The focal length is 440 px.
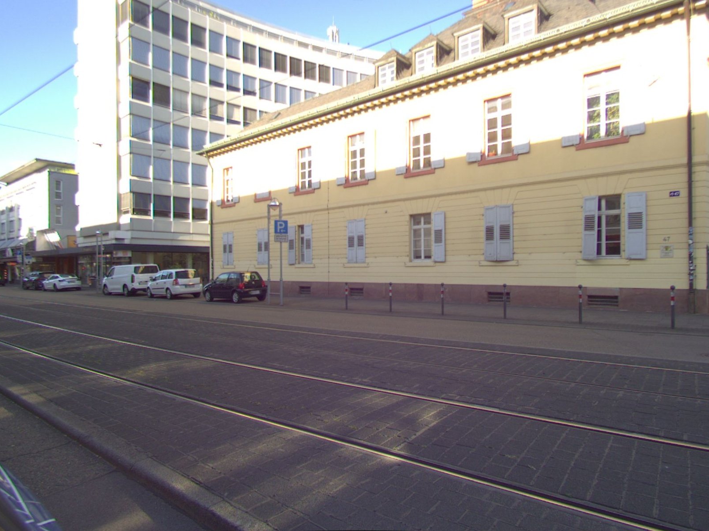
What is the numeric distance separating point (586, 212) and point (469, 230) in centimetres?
421

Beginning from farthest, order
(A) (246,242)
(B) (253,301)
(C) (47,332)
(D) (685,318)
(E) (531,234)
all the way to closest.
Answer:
(A) (246,242) → (B) (253,301) → (E) (531,234) → (D) (685,318) → (C) (47,332)

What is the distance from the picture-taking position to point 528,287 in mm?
15748

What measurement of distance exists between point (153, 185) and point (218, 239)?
1474 centimetres

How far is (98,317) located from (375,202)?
11.7 m

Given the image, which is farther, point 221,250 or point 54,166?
point 54,166

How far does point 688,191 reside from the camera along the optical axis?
41.9ft

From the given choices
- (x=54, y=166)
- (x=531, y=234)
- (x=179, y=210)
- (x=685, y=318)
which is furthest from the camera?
(x=54, y=166)

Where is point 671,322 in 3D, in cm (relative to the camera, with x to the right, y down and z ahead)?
(812, 143, 1122)

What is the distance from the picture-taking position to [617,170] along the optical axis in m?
13.9

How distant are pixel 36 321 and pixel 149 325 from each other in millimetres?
4363

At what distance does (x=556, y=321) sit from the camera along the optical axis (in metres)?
11.8

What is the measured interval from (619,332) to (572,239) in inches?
207

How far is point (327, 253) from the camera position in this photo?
73.0ft

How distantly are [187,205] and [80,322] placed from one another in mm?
30438

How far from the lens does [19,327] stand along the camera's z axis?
39.4 ft

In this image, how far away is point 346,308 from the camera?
53.8ft

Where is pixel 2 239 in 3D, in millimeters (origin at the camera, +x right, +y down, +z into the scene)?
(-50805, -3640, 64575)

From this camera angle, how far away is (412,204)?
18937 millimetres

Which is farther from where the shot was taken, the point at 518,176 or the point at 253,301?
the point at 253,301

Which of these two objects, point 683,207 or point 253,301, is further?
point 253,301

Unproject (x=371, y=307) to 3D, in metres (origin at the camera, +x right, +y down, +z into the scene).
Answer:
(0.65, 1.60, 17.22)

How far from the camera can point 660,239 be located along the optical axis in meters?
13.2
